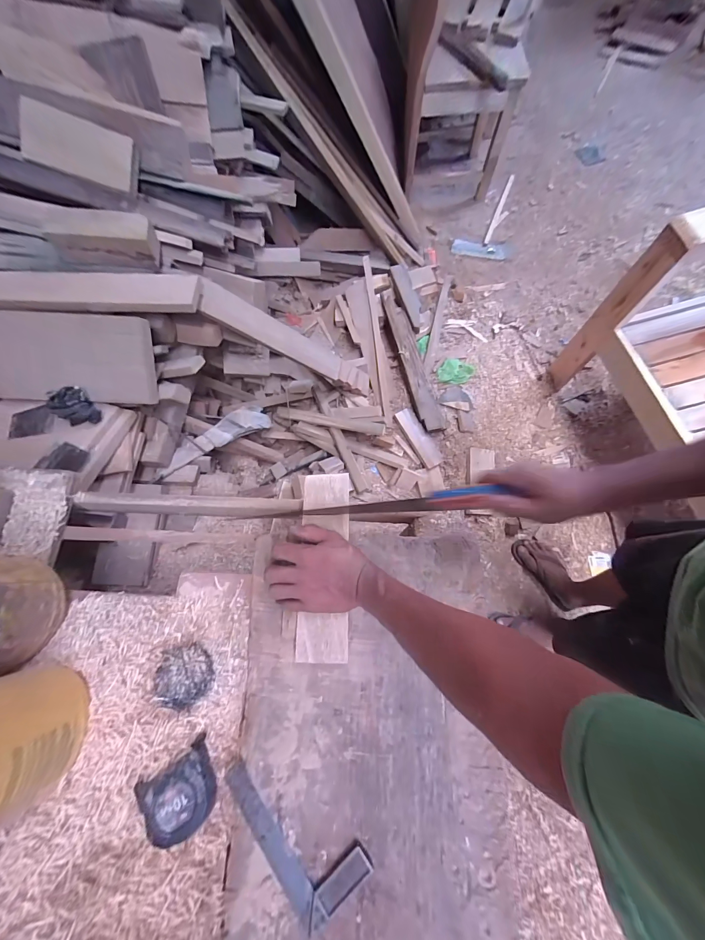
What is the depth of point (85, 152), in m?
0.704
